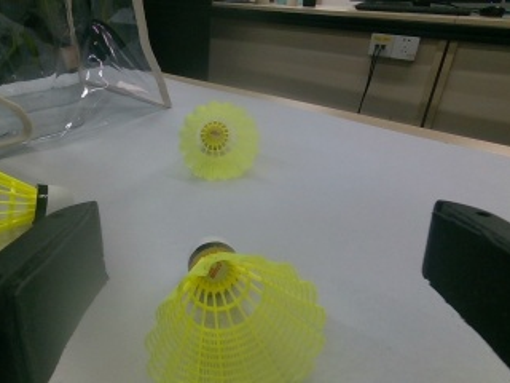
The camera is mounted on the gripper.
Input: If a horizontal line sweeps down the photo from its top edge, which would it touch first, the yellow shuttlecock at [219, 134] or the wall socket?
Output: the wall socket
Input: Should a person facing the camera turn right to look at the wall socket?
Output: no
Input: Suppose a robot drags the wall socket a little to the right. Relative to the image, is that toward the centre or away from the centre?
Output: away from the centre
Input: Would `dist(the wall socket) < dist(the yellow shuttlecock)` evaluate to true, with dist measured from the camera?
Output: no
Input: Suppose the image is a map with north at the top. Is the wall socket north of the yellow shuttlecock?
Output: yes
